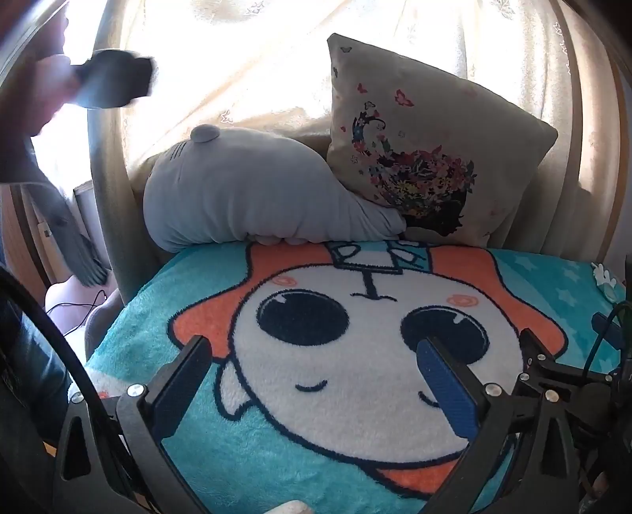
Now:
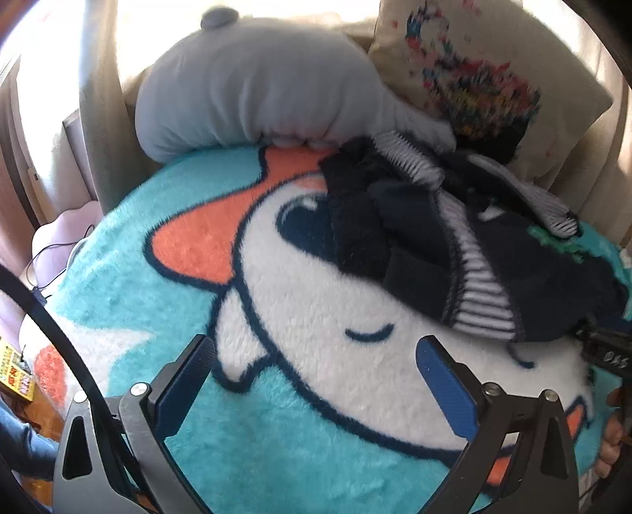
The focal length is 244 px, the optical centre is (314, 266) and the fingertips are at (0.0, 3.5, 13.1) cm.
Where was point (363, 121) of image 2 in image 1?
[324, 222]
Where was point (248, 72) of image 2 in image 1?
[233, 188]
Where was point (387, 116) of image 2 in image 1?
[343, 214]
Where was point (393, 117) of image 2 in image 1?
[348, 214]
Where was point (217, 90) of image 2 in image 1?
[209, 204]
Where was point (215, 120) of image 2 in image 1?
[210, 226]
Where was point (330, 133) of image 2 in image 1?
[299, 233]
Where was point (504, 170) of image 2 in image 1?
[451, 239]
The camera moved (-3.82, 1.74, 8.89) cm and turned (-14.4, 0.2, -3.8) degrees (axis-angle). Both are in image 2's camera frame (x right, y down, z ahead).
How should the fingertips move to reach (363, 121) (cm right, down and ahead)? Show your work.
Match in image 1: (324, 222)
Lens distortion: too large to triangulate
Estimated depth ≈ 24.6 cm
Right of the camera ≈ 5.9 cm
Down from the camera ≈ -17.0 cm
Offset = (right, down, depth) - fingertips = (5.9, -17.0, 24.6) - (0.0, 3.5, 13.1) = (5.9, -20.5, 11.5) cm
Would closing now pinch that exact spot? no
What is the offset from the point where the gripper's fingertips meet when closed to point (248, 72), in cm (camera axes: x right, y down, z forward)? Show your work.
Match in image 1: (233, 188)
Lens distortion: too large to triangulate
Estimated depth ≈ 19.4 cm
Right of the camera ≈ -7.1 cm
Down from the camera ≈ -20.9 cm
Offset = (right, down, depth) - fingertips = (-7.1, -20.9, 19.4) - (0.0, 3.5, 13.1) = (-7.1, -24.4, 6.3) cm
Would closing now pinch that exact spot? no
